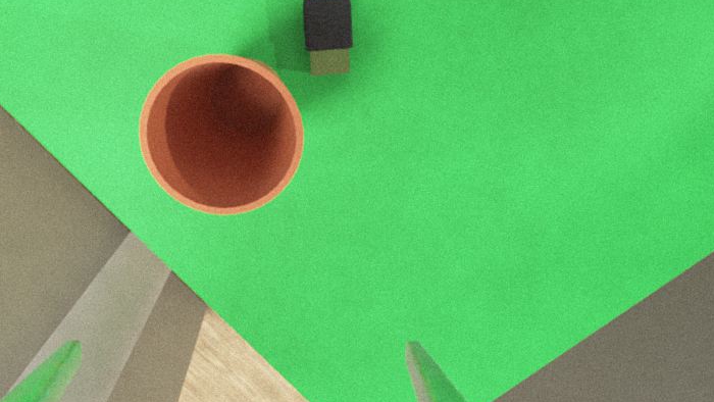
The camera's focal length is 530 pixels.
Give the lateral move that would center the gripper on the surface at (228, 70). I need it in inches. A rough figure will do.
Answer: 1 to the left
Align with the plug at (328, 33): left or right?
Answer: right
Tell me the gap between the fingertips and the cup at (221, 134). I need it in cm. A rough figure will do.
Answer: 20
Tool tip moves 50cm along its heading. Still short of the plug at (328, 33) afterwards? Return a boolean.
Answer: False
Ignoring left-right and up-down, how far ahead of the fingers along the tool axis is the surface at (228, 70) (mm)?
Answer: 220
